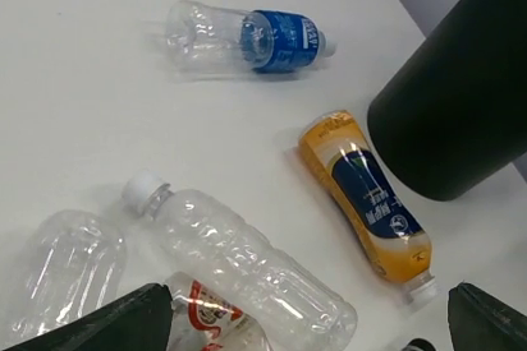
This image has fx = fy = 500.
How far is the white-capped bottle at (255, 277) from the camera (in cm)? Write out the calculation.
True size ~ 21.1 cm
Edges: (130, 182), (345, 345)
Size in the image = sqrt((345 - 130)**2 + (345 - 182)**2) = 270 px
Distance = focal length * true size / size in the image = 500 * 21.1 / 270 = 39.1 cm
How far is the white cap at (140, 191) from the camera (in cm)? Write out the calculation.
True size ~ 3.1 cm
Edges: (128, 205), (155, 175)
Size in the image = sqrt((155 - 128)**2 + (205 - 175)**2) = 40 px
Distance = focal length * true size / size in the image = 500 * 3.1 / 40 = 38.8 cm
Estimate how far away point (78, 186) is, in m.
0.40
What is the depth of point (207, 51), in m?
0.54
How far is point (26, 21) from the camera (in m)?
0.44
